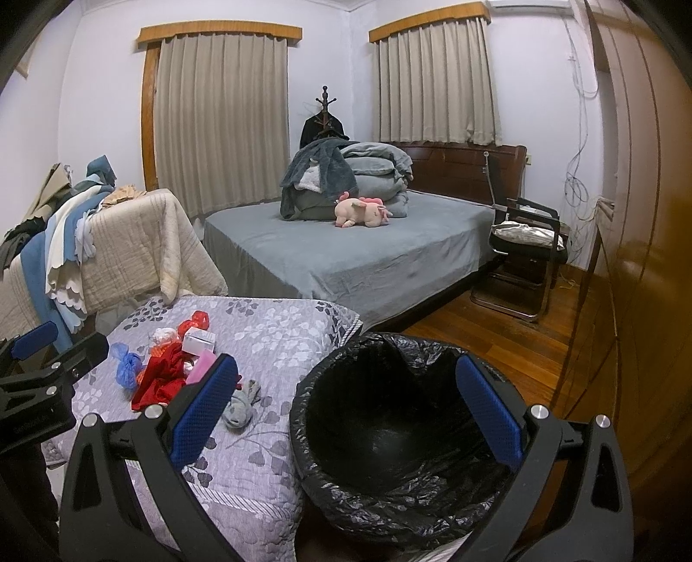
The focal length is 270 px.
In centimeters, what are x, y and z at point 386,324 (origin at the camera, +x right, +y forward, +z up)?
(17.8, 118.3, -18.4)

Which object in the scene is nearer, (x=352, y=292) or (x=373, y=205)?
(x=352, y=292)

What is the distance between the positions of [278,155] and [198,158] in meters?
0.902

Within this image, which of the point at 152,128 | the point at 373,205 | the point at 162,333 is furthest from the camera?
the point at 152,128

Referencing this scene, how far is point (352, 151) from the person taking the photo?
1527 millimetres

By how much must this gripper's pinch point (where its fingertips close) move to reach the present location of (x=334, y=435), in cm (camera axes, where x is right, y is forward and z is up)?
(-2.1, 22.1, -19.0)

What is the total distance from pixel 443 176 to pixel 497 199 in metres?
1.229

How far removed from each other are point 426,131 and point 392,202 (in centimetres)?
137.9

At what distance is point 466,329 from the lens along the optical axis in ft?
4.233

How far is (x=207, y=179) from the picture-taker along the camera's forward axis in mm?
2230

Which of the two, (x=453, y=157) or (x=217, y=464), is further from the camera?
(x=453, y=157)

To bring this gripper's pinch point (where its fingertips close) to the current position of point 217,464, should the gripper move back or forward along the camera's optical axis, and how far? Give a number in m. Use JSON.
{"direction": "forward", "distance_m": 0.124}

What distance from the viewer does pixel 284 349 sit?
46.6 centimetres

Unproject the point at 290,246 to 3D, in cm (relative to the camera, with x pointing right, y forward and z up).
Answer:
(-23.8, 110.0, 15.6)

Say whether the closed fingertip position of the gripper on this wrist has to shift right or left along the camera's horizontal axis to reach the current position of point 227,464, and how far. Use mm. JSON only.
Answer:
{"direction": "left", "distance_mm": 154}

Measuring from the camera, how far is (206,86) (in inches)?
70.45

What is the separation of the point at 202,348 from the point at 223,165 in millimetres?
2514

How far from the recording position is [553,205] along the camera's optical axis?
64.89 inches

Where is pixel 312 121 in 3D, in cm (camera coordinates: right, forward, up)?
(-39.9, 265.0, 188.1)

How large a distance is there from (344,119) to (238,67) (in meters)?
1.517

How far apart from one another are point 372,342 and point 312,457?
0.225m

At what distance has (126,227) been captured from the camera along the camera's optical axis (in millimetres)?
539

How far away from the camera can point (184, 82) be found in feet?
5.297

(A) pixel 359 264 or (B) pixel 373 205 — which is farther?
(B) pixel 373 205

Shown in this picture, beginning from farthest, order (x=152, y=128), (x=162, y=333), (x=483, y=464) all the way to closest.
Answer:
(x=152, y=128), (x=162, y=333), (x=483, y=464)

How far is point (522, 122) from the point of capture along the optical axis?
1590mm

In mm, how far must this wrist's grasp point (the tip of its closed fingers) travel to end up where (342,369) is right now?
290
